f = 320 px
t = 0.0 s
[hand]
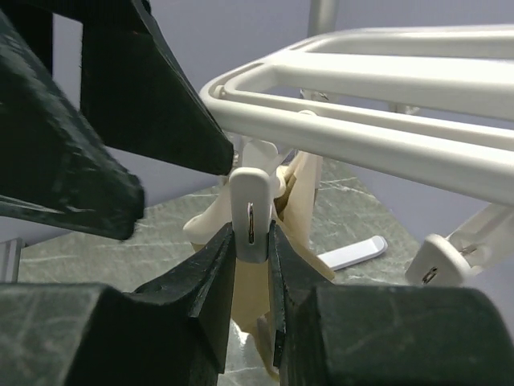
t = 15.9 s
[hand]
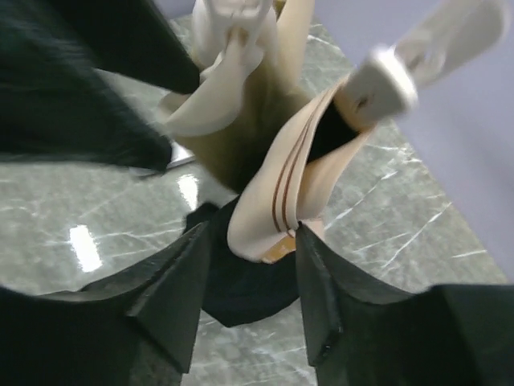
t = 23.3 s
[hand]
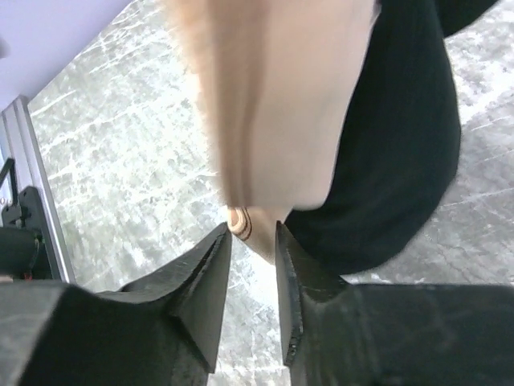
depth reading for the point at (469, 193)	10.1 inches
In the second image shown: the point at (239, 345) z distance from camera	16.3 inches
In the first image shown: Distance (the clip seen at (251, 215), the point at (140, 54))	3.0 inches
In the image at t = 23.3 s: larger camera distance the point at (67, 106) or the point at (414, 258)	the point at (67, 106)
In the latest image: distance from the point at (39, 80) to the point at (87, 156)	8.7 inches
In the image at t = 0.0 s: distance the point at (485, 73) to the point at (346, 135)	2.4 inches
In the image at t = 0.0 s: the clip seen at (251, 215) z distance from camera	5.0 inches
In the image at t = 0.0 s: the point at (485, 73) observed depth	4.3 inches
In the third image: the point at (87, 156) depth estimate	17.7 inches
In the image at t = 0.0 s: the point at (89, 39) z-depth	4.9 inches
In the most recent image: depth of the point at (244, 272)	12.4 inches
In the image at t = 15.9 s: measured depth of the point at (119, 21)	4.6 inches
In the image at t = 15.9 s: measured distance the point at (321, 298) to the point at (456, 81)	19.9 inches
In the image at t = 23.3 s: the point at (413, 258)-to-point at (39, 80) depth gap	11.1 inches
